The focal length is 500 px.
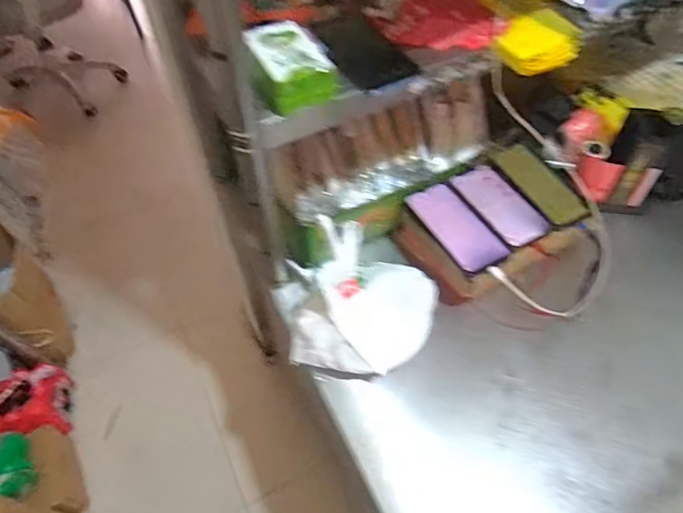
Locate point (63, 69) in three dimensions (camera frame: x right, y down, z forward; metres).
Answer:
(-1.087, -0.731, 1.943)

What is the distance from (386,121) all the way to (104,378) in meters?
1.106

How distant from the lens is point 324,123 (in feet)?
1.824

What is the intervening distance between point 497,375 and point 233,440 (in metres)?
0.971

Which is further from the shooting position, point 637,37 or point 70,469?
point 70,469

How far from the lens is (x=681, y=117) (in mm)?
722

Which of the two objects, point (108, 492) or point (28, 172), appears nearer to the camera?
point (108, 492)

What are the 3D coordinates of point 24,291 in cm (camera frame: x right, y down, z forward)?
(-83.2, 9.1, 130.4)

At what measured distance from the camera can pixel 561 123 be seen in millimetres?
865

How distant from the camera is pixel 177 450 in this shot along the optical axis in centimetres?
136.9

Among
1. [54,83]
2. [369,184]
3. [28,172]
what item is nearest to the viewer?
[369,184]

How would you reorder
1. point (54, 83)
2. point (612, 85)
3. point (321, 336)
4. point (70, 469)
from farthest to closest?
point (54, 83) → point (70, 469) → point (612, 85) → point (321, 336)

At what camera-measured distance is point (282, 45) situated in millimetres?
533

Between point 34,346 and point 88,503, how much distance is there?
0.438m

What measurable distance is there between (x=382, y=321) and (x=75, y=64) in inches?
75.82

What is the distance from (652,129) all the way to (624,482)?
1.638ft

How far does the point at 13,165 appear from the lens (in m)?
1.648

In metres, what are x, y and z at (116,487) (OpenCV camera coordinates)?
(-0.593, 0.608, 1.309)

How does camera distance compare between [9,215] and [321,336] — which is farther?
[9,215]

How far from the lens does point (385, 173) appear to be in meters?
0.807

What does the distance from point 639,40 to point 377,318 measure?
866mm

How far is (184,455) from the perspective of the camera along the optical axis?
1365mm

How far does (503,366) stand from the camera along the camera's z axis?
27.22 inches
